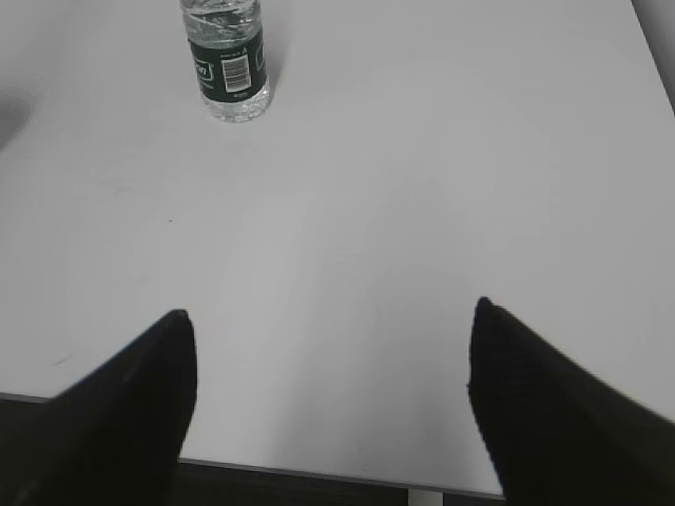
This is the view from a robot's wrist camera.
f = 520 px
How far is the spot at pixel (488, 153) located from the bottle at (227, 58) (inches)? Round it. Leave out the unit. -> 9
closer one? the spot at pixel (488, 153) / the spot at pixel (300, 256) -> spot at pixel (300, 256)
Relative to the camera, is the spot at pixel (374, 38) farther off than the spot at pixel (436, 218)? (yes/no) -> yes
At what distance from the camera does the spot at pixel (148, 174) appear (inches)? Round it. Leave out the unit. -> 17
